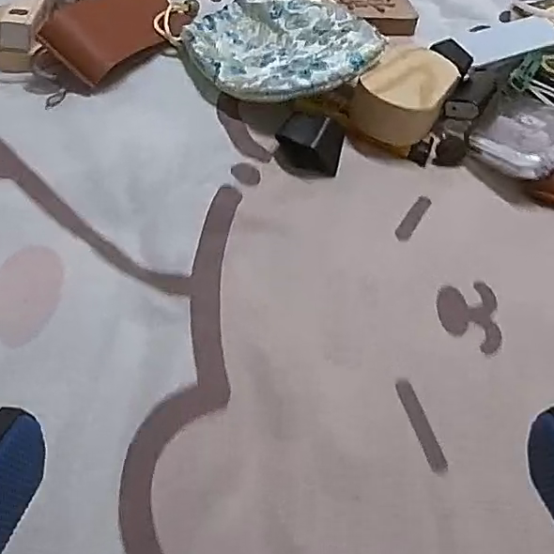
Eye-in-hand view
Which is closer to where the photo was taken from, the small black cube or the cartoon-print blanket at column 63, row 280? Answer: cartoon-print blanket
With the gripper opened to 8.4 centimeters, will the small black cube fit between the fingers? Answer: yes
If you stretched a string from the oval wooden box at column 404, row 97 straight to the blue-and-white patterned fabric pouch at column 287, row 43, how long would it be? [cm] Digits only. Answer: 7.6
How much distance lies between the small black cube at column 310, row 143 and the brown leather pouch at column 99, row 36, point to point? [cm] Digits only. Answer: 12.9
